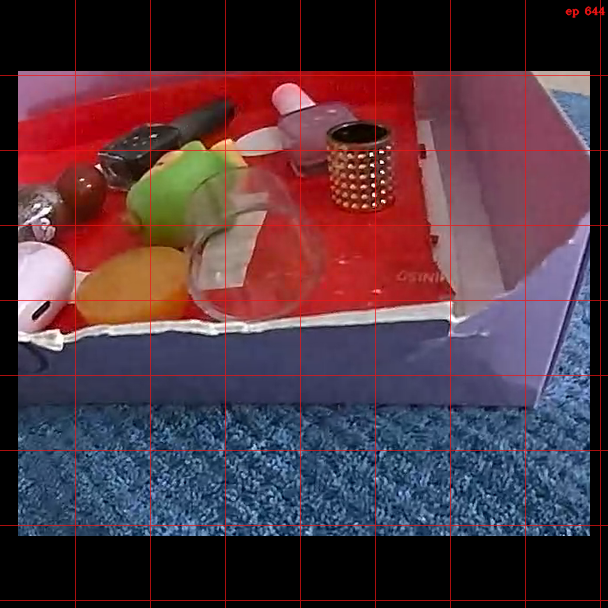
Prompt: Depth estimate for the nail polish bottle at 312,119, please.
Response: 9.3 in.

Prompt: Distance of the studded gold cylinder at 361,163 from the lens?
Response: 7.6 in.

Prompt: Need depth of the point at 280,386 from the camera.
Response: 5.2 in.

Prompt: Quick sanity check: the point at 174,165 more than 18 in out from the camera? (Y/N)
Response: N.

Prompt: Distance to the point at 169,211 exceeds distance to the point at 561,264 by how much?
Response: 3.4 in.

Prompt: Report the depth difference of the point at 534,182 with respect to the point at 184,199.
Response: -2.0 in.

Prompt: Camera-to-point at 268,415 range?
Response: 5.5 in.

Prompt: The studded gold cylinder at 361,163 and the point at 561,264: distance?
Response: 4.3 in.

